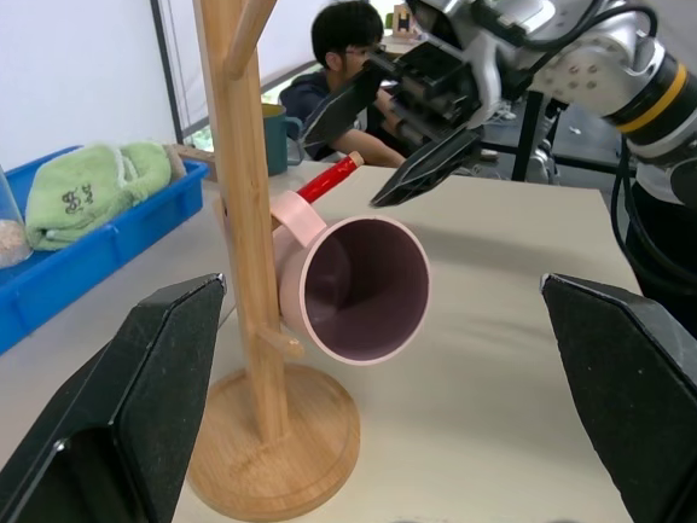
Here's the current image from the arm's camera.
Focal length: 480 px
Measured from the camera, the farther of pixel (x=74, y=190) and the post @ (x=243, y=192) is pixel (x=74, y=190).
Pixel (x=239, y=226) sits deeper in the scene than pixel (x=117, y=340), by 15.5 cm.
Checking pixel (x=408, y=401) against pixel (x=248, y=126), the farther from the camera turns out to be pixel (x=408, y=401).
